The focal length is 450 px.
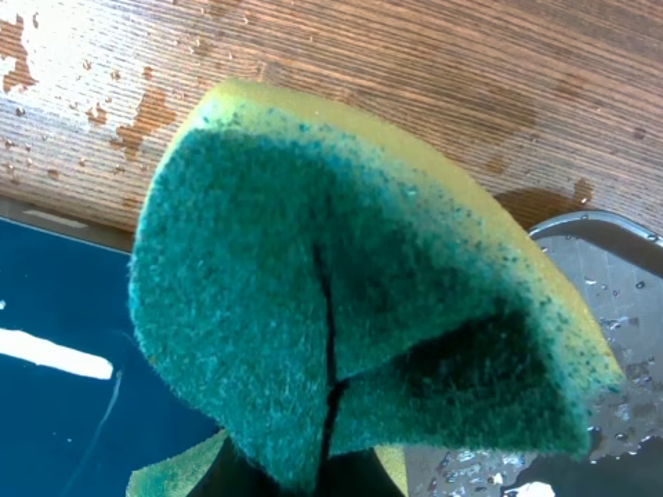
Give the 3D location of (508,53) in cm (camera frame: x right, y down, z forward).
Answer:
(7.5, -8.4, 19.6)

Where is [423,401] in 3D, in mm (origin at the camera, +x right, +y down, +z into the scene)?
(13, 21, 63)

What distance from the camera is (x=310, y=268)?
0.058 metres

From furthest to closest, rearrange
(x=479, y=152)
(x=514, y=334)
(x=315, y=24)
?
1. (x=479, y=152)
2. (x=315, y=24)
3. (x=514, y=334)

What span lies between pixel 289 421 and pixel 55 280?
17.7 centimetres

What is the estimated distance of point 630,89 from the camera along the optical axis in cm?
20.8

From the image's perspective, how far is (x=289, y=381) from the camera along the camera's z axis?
0.060m

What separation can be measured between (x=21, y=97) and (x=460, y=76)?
0.183 m

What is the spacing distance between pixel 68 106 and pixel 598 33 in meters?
0.227

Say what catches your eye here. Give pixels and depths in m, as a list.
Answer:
- folded green sponge (357, 276): 0.059 m

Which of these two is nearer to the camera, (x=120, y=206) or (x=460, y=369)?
(x=460, y=369)

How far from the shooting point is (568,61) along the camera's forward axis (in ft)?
0.658

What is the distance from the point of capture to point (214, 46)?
179 mm

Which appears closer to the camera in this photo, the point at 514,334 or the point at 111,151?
the point at 514,334

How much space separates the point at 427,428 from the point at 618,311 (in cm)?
21.7

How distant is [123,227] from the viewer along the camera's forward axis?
7.58 inches

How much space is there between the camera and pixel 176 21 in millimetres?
174

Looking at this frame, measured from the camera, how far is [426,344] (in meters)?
0.062
